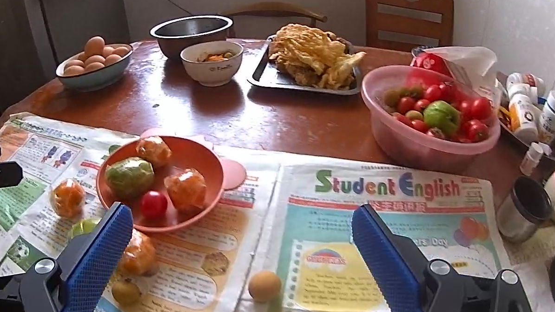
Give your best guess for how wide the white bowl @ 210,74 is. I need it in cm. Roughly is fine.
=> About 10 cm across.
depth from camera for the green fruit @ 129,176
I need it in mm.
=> About 281 mm from the camera.
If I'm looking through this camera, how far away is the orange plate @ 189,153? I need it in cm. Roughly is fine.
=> The orange plate @ 189,153 sits about 34 cm away.
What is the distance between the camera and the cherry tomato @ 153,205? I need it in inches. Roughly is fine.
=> The depth is 10 in.
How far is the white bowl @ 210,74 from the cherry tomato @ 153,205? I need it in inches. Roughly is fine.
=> About 11 in.
